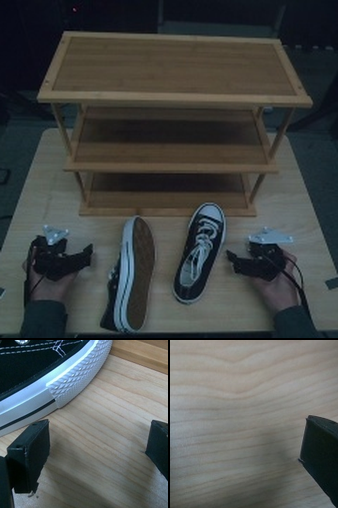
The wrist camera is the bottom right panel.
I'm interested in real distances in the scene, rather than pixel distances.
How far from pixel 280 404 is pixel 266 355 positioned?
0.039 m

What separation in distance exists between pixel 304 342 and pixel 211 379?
7.9 cm

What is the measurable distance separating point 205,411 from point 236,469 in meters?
0.037

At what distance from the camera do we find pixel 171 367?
12.0 cm

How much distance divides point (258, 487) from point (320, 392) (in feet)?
0.247

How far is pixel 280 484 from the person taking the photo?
0.348 ft

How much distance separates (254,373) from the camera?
134mm

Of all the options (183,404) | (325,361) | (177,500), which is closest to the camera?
(177,500)

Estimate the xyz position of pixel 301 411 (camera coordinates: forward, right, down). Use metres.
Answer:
(0.130, 0.027, -0.007)

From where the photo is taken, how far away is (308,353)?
0.154 m

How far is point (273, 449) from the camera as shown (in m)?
0.114

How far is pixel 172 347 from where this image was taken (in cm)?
12.7

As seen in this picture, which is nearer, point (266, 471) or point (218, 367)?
point (266, 471)

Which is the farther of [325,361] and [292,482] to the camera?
[325,361]

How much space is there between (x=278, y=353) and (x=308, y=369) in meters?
0.023

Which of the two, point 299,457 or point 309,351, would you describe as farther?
point 309,351

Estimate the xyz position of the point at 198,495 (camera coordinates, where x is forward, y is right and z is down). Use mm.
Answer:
(93, -26, 34)

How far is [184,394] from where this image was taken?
11.4 cm

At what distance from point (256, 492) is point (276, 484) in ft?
0.036

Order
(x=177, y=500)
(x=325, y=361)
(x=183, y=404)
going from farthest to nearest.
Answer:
(x=325, y=361) > (x=183, y=404) > (x=177, y=500)

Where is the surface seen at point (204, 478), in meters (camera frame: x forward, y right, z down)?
(0.097, -0.024, 0.027)

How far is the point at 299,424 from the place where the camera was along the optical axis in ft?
0.411

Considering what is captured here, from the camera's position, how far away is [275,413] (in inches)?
4.90
